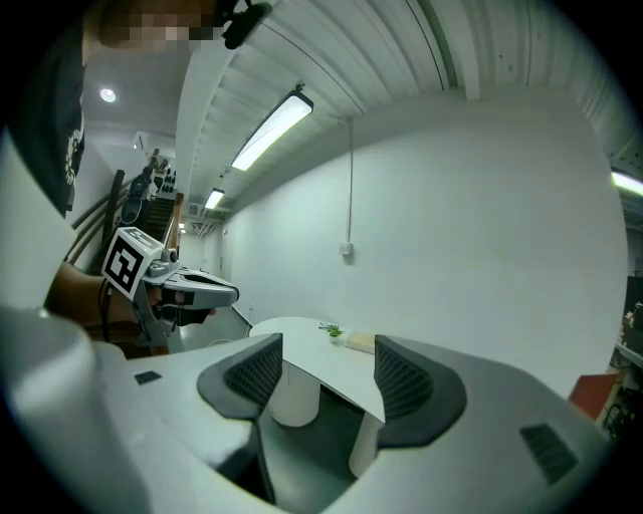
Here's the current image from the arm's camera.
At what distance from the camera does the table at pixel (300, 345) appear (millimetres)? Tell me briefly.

Roughly 795 mm from the viewpoint.

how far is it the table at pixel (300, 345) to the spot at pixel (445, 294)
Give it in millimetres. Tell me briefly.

About 856 mm apart.

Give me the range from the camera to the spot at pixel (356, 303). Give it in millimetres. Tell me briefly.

About 1062 mm from the camera.

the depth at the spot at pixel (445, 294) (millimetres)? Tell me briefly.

Estimated at 679 mm.

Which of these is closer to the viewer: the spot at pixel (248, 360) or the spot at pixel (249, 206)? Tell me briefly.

It looks like the spot at pixel (248, 360) is nearer.

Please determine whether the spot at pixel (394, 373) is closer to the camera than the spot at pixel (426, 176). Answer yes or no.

yes

